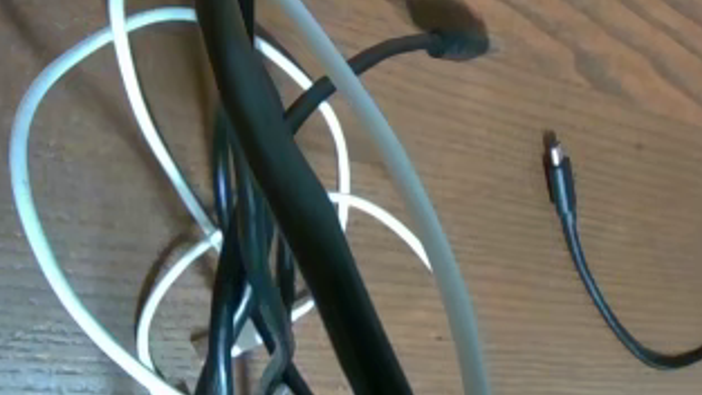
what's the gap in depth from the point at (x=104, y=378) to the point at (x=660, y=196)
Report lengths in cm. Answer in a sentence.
That's about 9.3 centimeters.

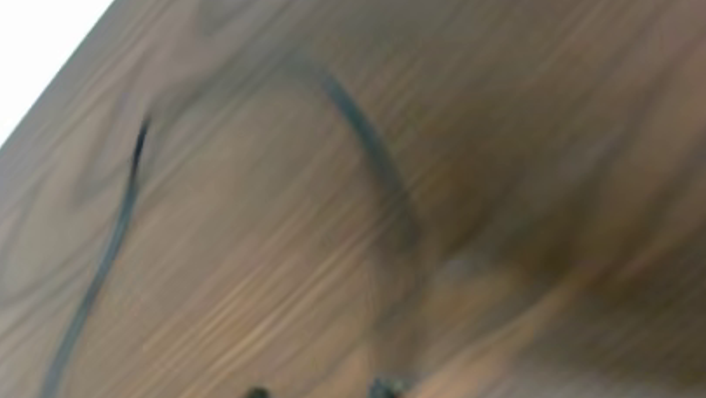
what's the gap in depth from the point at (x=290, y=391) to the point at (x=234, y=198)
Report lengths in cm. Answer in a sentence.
That's about 4.5 centimeters.

